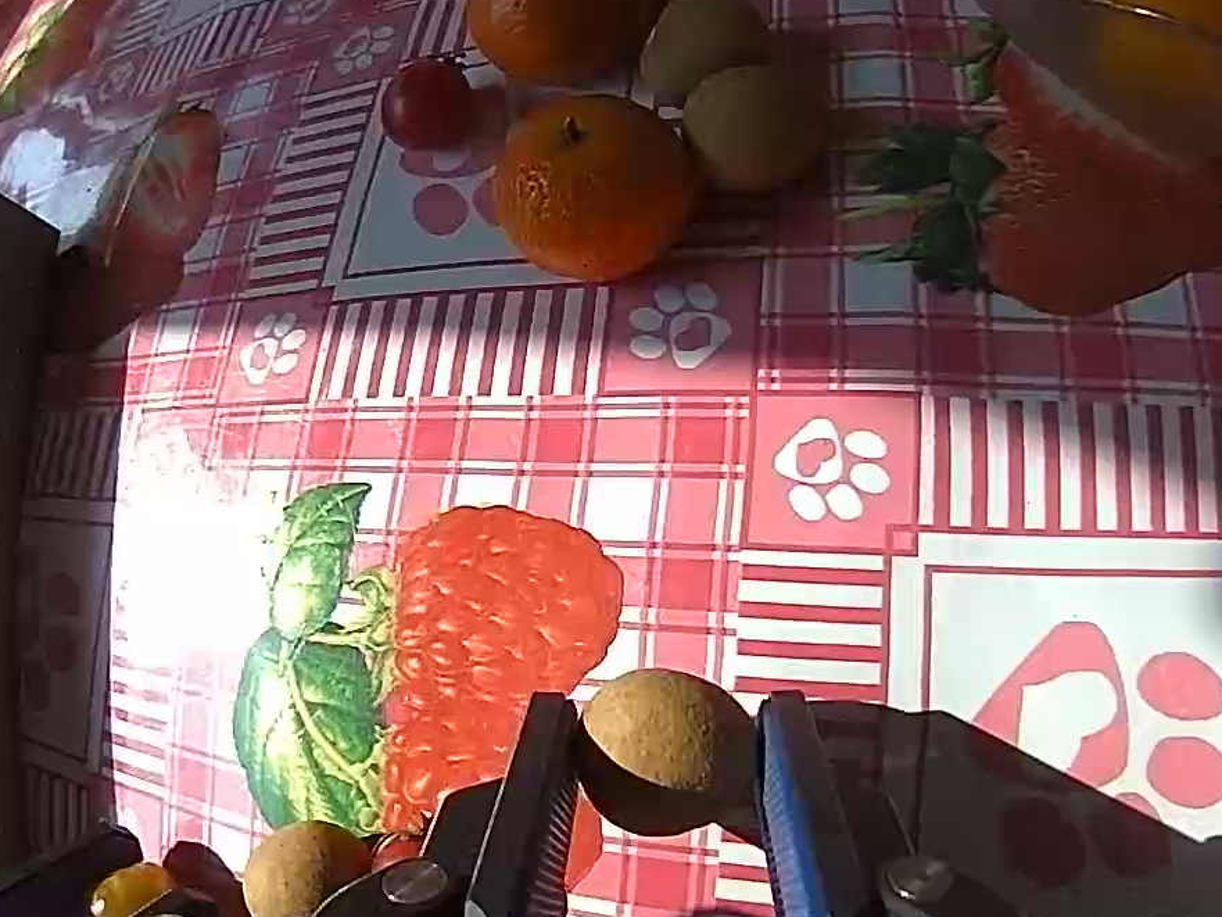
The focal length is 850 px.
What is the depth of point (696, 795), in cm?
10.9
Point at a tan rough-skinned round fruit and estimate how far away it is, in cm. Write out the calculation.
Location: (670, 737)
Opposite edges: (584, 751), (752, 751)
Apparent size = 752 - 584 = 168 px
Actual size ≈ 2.3 cm
Depth = focal length × actual size / apparent size = 850 × 2.3 / 168 = 11.6 cm
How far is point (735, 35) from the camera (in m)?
0.151
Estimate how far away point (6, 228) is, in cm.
19.2
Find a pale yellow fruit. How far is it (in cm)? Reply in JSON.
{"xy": [755, 117], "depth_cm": 14.5}
